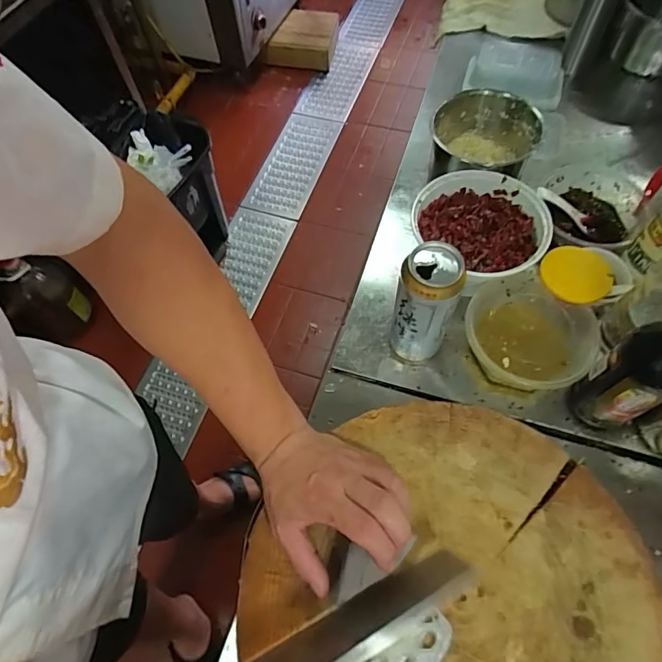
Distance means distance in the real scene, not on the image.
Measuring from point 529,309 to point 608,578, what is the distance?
0.278 m

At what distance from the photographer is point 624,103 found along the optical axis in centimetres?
86.7

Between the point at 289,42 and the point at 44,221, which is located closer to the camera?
the point at 44,221

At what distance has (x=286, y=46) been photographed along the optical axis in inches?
85.60

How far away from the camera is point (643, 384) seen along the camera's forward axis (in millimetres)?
431

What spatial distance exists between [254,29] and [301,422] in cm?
205.3

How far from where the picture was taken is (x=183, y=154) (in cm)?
136.5

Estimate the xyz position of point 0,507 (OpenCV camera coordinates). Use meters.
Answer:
(-0.200, 0.107, 0.273)

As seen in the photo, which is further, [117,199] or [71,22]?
[71,22]

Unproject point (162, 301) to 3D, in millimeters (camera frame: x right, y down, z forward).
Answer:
(-128, -22, 343)

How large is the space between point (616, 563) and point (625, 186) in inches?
19.04

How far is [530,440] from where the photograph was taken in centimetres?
45.8

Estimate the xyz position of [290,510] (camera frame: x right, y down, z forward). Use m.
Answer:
(-0.035, 0.154, 0.387)

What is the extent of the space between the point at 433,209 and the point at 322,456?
37.2cm

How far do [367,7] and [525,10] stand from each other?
1.874m

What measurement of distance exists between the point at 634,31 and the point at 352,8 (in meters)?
1.982

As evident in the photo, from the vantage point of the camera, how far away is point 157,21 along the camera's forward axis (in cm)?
215.6

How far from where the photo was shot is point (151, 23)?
2.136 m

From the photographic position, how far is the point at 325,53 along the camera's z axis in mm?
2083

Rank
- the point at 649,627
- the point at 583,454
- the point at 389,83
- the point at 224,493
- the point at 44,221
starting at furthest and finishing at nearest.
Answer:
the point at 389,83 → the point at 224,493 → the point at 583,454 → the point at 649,627 → the point at 44,221

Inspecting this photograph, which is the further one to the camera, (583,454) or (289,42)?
(289,42)

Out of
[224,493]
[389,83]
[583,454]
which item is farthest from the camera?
[389,83]

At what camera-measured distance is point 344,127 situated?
78.49 inches
